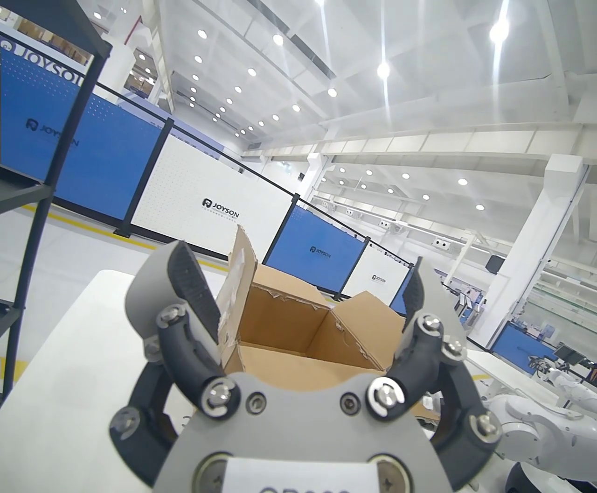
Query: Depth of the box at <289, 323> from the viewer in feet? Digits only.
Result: 1.9
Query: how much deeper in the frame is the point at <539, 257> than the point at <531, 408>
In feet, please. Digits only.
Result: 15.4
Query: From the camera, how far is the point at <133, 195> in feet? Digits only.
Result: 6.7
